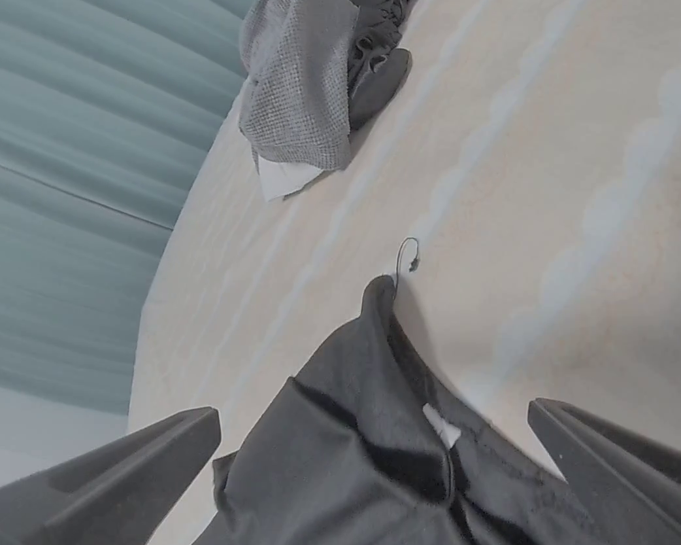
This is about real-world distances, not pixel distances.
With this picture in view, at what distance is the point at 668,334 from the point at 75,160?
5.900ft

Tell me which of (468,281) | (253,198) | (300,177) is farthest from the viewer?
(253,198)

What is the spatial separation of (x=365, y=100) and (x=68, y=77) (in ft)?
5.00

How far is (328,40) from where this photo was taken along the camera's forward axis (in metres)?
0.22

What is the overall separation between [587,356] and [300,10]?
26.4 centimetres

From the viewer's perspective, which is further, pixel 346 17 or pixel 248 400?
pixel 248 400

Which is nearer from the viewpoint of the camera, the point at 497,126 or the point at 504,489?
the point at 504,489

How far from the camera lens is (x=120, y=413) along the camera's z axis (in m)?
2.33

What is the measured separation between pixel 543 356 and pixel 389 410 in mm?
67

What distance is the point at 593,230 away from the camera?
4.07 inches

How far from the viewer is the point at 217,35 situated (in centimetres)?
115.5

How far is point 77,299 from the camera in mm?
1658

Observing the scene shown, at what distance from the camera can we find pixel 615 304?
9.2cm

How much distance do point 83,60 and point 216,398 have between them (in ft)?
4.83

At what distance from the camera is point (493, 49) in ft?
0.53

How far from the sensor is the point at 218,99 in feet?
4.31

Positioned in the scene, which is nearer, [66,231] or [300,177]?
[300,177]

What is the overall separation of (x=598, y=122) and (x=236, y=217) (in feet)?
1.50

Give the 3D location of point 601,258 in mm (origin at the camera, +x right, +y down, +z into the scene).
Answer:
(91, -3, 99)

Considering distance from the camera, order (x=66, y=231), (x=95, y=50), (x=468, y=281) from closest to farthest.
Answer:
(x=468, y=281) < (x=95, y=50) < (x=66, y=231)

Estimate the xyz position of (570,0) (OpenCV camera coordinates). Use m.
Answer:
(0.121, -0.142, 0.122)

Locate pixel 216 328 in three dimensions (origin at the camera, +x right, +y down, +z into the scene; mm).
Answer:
(-154, 70, 412)

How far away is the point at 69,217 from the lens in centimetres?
138.2
